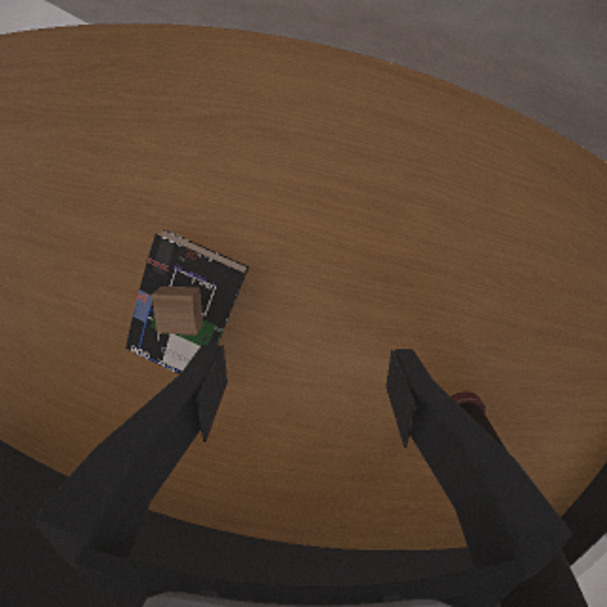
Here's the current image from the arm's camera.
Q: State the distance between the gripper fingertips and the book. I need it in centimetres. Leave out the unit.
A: 31
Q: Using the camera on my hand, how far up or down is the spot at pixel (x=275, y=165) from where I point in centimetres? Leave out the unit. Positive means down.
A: -9
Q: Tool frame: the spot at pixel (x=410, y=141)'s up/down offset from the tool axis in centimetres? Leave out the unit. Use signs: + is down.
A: -12
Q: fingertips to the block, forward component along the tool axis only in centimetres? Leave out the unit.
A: 24
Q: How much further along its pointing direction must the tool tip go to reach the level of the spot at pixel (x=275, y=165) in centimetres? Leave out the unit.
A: 30
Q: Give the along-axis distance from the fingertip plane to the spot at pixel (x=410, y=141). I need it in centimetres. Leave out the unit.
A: 30
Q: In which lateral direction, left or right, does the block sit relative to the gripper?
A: left
